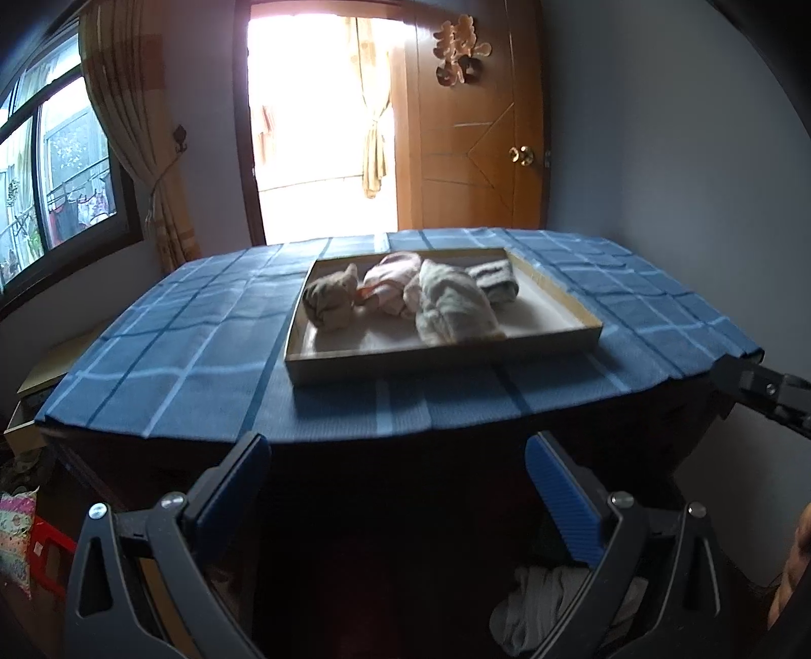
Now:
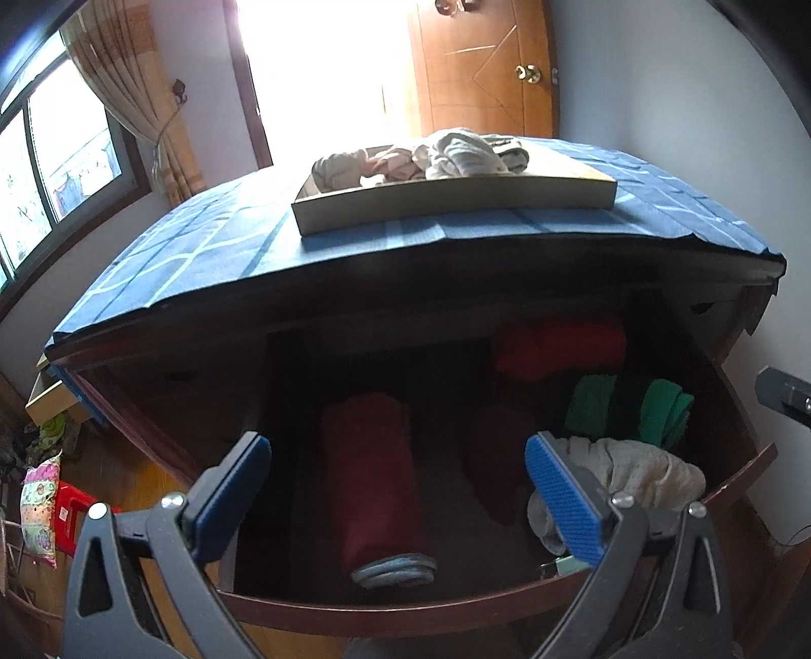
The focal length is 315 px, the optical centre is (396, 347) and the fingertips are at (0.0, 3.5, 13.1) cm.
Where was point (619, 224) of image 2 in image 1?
[598, 379]
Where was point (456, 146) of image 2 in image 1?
[449, 300]
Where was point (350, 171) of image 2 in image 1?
[341, 307]
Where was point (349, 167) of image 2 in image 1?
[340, 302]
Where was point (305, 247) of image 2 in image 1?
[297, 406]
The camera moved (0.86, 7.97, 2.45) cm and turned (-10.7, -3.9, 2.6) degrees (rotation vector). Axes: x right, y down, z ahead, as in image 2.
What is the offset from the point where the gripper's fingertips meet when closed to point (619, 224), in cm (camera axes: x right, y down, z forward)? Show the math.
In image 1: (598, 379)
Lens distortion: too large to triangulate
Depth: about 19.8 cm
Right of the camera: about 18.5 cm
Down from the camera: about -10.2 cm
Offset = (right, down, depth) - fingertips = (18.5, -10.2, 19.8) - (0.0, 3.5, 13.1) = (18.5, -13.7, 6.7) cm
Between the fingers? no
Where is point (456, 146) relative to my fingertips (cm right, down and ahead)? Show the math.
In image 1: (449, 300)
Lens distortion: too large to triangulate
Depth: about 22.5 cm
Right of the camera: about 5.1 cm
Down from the camera: about -17.1 cm
Offset = (right, down, depth) - fingertips = (5.1, -17.1, 22.5) - (0.0, 3.5, 13.1) = (5.1, -20.6, 9.4) cm
Between the fingers? no
